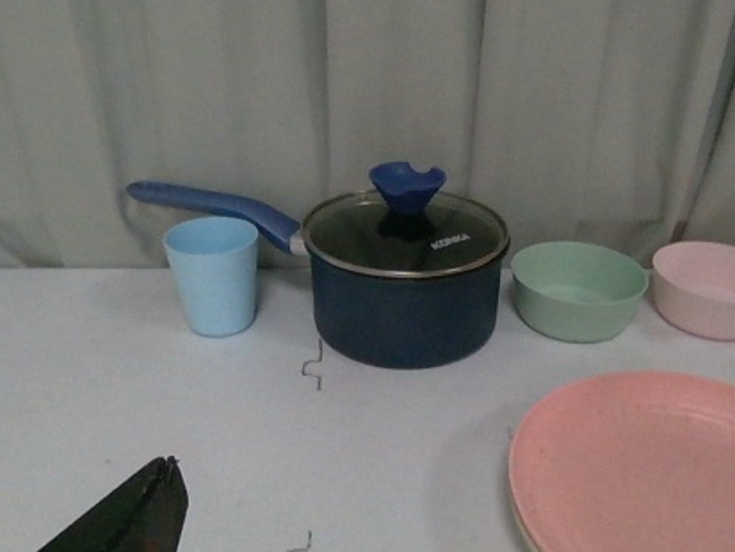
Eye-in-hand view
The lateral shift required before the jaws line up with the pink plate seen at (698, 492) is 180 mm to the right.
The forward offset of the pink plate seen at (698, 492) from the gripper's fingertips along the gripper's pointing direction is 248 mm.
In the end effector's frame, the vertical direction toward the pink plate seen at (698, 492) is down.
